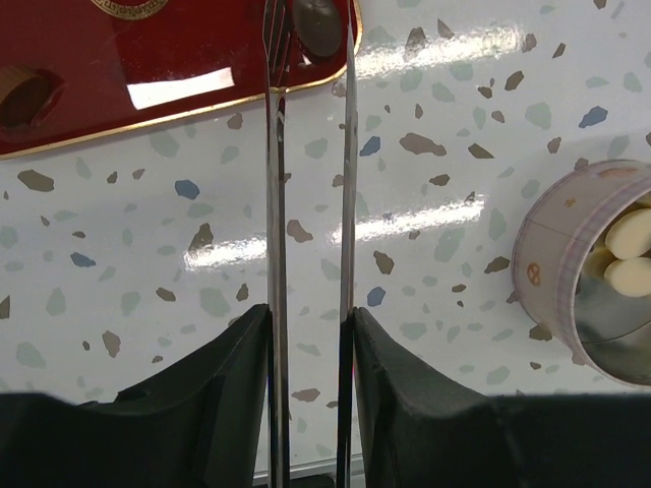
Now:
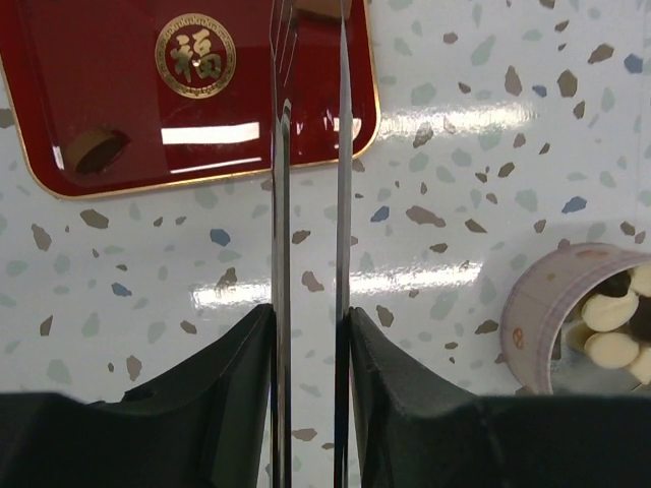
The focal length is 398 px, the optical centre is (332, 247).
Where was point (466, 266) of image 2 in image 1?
[472, 199]
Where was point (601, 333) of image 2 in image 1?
[625, 260]
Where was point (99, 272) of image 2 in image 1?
[53, 243]
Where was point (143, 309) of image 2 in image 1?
[112, 279]
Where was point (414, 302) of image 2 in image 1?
[415, 244]
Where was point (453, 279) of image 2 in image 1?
[457, 214]
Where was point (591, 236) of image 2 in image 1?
[612, 152]
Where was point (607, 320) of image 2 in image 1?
[634, 245]
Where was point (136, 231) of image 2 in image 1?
[89, 191]
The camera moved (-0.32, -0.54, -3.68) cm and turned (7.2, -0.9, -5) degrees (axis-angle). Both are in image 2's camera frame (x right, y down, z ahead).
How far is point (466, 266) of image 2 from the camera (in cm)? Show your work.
Match in image 1: (472, 199)
Lens distortion: small
Without the rotation = (472, 199) rotated by (-7.2, 0.9, 5) degrees = (480, 262)
Parallax in x = 480 - 466 = 14 px
Pixels from centre = 480 - 332 = 148 px
Depth = (focal length * move right - pixels from centre * move ahead) / parallax = (398 * (-0.32) - 148 * (-3.68)) / 14 = (-127.36 - (-544.64)) / 14 = 417.28 / 14 = 29.8 cm
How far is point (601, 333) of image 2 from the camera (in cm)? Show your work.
Match in image 1: (625, 260)
Lens distortion: small
Without the rotation = (625, 260) rotated by (-7.2, 0.9, 5) degrees = (635, 338)
Parallax in x = 635 - 601 = 34 px
Pixels from centre = 635 - 332 = 303 px
Depth = (focal length * move right - pixels from centre * move ahead) / parallax = (398 * (-0.32) - 303 * (-3.68)) / 34 = (-127.36 - (-1115.04)) / 34 = 987.68 / 34 = 29.0 cm
